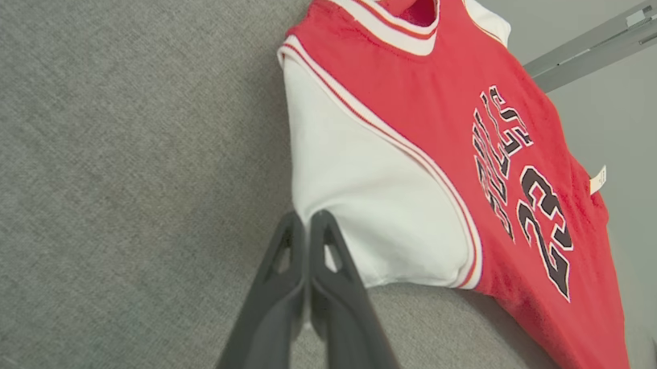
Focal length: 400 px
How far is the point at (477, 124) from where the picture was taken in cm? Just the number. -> 31.0
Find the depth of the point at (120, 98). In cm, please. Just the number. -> 14.8
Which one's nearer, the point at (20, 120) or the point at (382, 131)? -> point at (20, 120)
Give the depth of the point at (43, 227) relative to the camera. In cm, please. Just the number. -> 12.5
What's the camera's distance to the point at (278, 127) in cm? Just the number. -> 19.2
